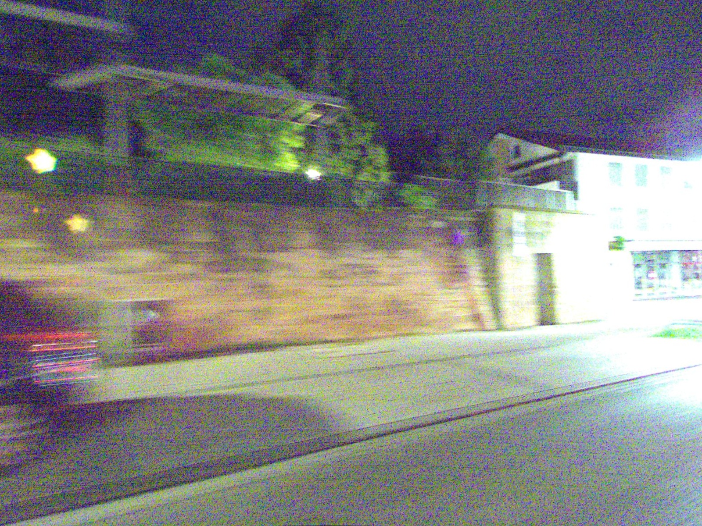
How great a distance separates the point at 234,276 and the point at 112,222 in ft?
7.46

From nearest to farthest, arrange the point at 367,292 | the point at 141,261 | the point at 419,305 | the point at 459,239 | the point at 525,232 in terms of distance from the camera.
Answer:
the point at 141,261, the point at 367,292, the point at 419,305, the point at 459,239, the point at 525,232

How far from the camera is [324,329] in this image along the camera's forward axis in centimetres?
917

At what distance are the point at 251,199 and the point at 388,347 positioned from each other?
15.8 ft

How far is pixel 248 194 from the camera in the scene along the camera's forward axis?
1018 centimetres

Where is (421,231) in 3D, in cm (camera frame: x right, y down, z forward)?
(179, -78, 1110)

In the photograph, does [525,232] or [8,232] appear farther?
[525,232]

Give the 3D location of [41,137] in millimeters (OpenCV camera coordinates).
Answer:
(-5914, -2294, 7980)

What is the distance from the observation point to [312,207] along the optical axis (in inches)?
366

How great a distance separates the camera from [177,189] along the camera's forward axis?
9.49 meters

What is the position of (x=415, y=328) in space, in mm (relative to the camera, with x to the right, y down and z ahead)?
(1579, 1542, 10657)

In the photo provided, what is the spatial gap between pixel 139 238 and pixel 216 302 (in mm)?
1727

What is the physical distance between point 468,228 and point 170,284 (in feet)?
26.4

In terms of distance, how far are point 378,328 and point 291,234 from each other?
2945mm

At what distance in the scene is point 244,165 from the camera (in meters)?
10.9

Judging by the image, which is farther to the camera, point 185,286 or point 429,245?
point 429,245

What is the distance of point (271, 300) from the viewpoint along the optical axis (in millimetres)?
8543

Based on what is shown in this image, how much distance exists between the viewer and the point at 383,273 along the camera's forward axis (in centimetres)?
1025

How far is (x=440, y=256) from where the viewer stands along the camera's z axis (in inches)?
451

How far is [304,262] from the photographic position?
903cm

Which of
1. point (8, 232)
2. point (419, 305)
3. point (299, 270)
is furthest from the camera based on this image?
point (419, 305)

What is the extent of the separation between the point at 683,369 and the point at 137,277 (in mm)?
9248

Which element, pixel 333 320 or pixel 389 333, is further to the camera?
pixel 389 333
